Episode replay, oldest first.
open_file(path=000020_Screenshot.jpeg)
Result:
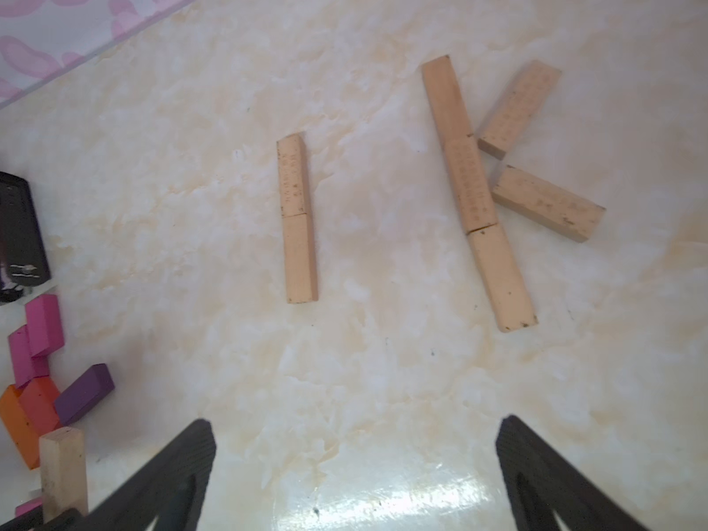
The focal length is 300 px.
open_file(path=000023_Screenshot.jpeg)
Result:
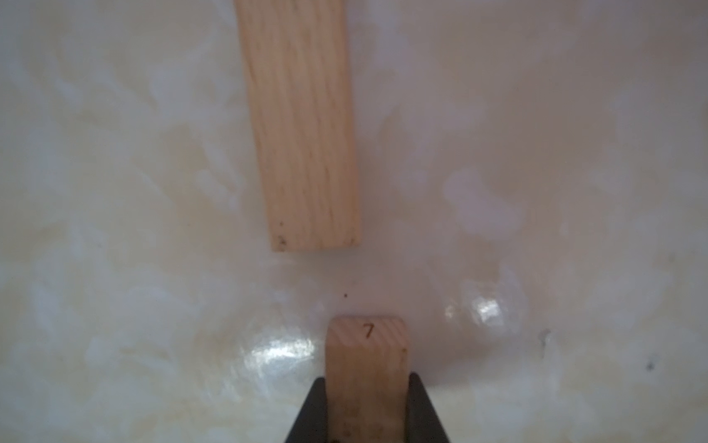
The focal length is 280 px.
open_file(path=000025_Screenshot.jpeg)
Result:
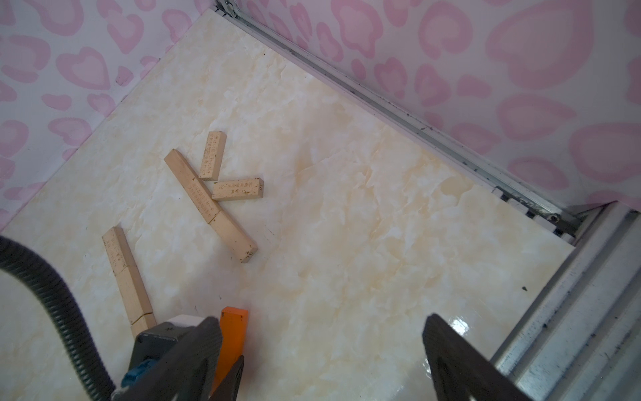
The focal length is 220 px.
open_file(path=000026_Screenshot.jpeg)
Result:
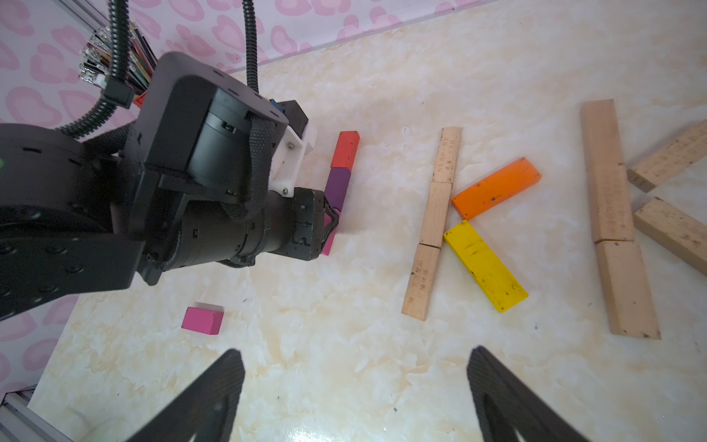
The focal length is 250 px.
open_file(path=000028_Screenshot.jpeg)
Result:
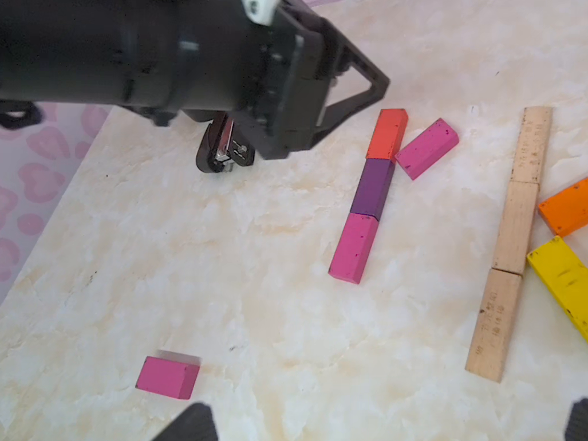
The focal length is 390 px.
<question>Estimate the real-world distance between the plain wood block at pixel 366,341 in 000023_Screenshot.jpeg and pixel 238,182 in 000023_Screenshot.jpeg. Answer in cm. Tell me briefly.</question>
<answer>Around 6.0 cm.</answer>
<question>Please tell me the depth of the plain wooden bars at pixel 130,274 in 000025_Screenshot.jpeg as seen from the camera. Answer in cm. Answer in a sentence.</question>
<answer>I'd say 33.0 cm.</answer>
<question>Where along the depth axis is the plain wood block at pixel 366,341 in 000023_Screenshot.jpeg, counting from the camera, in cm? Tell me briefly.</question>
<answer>Maybe 8.2 cm.</answer>
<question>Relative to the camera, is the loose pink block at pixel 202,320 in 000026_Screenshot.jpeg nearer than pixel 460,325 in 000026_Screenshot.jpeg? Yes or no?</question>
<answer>No.</answer>
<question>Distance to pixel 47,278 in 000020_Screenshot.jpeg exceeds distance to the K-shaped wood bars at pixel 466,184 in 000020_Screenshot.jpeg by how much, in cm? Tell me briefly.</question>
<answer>By about 10.7 cm.</answer>
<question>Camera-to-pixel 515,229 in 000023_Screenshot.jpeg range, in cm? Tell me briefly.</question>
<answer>Estimated at 8.6 cm.</answer>
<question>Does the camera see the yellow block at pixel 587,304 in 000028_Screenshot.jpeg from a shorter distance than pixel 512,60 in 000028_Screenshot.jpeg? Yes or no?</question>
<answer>Yes.</answer>
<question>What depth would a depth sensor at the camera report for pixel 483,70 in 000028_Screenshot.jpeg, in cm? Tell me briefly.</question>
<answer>Around 37.7 cm.</answer>
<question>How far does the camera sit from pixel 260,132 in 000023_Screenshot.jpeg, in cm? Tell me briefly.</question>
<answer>7.1 cm from the camera.</answer>
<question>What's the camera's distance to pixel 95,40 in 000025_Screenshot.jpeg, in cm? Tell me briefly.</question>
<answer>Approximately 41.4 cm.</answer>
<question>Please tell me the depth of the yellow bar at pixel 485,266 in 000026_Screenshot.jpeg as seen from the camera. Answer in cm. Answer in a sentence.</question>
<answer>It's about 25.6 cm away.</answer>
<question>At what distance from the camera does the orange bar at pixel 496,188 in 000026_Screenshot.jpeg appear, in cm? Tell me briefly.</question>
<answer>Somewhere near 27.8 cm.</answer>
